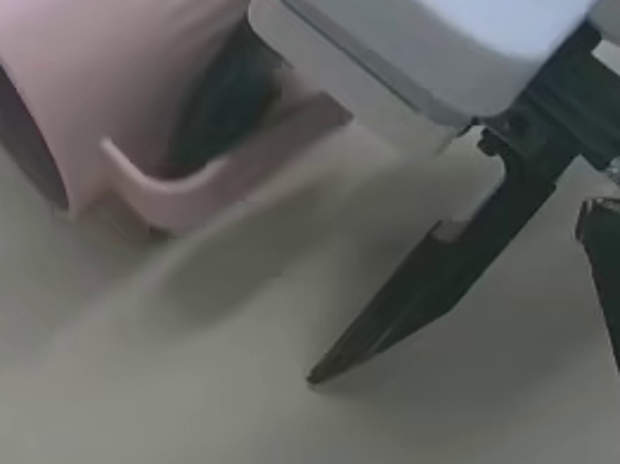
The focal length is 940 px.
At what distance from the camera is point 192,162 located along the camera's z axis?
0.249 m

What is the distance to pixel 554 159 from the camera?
193mm

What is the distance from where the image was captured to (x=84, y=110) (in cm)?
23.1

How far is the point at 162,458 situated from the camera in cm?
23.2

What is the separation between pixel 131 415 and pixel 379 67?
0.381 ft

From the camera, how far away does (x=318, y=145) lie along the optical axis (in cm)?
28.3

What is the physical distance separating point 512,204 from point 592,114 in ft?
0.106

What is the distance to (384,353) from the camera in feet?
0.796

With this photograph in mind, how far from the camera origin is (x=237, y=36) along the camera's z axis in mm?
246

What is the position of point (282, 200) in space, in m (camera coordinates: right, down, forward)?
(-0.008, -0.010, 0.273)

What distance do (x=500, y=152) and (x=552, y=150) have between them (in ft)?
0.047

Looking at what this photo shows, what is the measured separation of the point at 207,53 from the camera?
0.245 metres

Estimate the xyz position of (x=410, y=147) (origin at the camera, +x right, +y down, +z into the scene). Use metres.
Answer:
(0.020, -0.017, 0.189)

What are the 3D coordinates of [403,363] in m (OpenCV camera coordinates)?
(0.023, 0.033, 0.240)

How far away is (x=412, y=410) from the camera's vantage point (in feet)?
0.766
